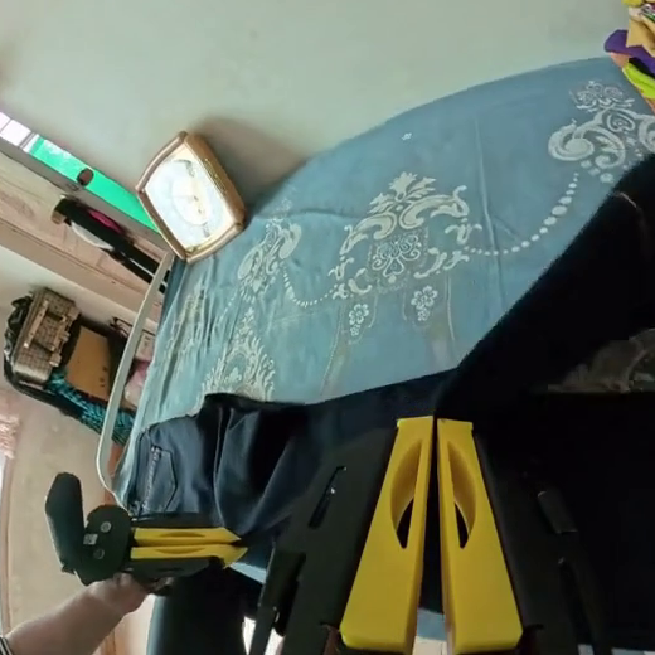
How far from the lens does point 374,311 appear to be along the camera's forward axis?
61.1cm

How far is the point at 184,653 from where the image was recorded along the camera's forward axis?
0.480 metres

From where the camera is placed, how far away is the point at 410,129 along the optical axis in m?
0.865

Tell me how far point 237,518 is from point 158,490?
388mm

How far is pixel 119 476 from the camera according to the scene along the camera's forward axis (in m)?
1.206

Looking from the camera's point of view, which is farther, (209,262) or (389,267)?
(209,262)

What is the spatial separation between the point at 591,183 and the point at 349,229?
1.627 feet

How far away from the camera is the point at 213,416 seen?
772 millimetres

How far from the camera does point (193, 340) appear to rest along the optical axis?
3.848ft

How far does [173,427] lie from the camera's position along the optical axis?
870 mm

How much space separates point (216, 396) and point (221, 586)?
42.6 cm

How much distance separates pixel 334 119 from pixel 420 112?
279 mm

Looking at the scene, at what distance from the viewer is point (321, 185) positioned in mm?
1019

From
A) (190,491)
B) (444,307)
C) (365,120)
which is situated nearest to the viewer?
(444,307)

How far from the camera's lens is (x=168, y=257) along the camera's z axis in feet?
5.224

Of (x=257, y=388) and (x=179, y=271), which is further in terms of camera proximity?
(x=179, y=271)

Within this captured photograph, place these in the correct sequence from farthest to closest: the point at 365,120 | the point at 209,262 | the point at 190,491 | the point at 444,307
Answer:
the point at 209,262, the point at 365,120, the point at 190,491, the point at 444,307

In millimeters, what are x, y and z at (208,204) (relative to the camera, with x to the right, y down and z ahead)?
(-456, -467, 1329)

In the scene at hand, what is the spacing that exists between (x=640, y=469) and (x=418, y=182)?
0.669 meters

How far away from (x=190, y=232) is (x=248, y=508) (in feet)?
3.993

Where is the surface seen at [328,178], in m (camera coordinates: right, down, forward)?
(-0.016, -0.430, 1.021)

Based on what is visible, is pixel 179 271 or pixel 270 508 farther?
pixel 179 271

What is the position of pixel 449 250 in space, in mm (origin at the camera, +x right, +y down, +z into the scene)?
(191, -134, 565)
